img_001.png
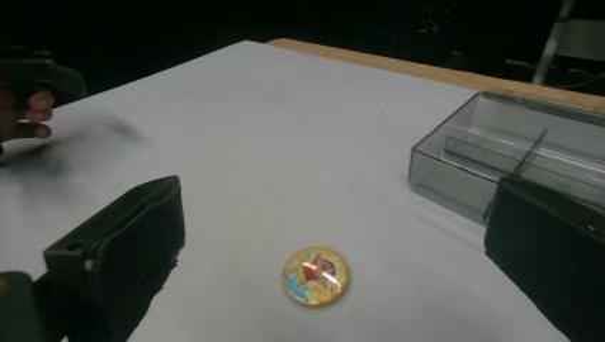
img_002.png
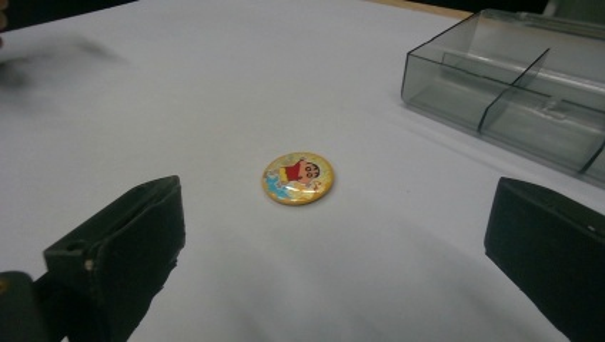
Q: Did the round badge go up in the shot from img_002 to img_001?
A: No
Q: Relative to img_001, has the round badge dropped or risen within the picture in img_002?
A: Risen
